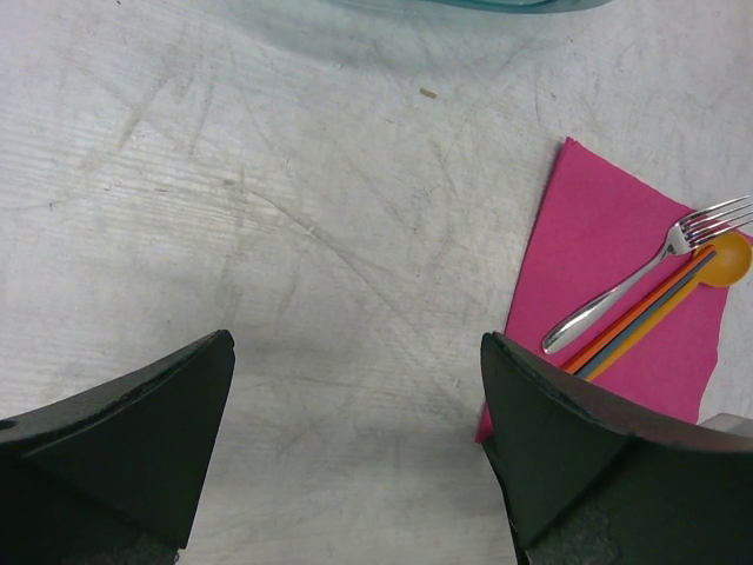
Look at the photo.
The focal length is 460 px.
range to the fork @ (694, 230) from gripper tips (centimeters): 31
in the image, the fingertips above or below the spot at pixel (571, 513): above
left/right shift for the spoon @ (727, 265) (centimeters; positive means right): 27
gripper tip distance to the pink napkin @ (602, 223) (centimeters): 24
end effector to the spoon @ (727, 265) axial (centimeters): 16
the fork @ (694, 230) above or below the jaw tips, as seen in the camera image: above
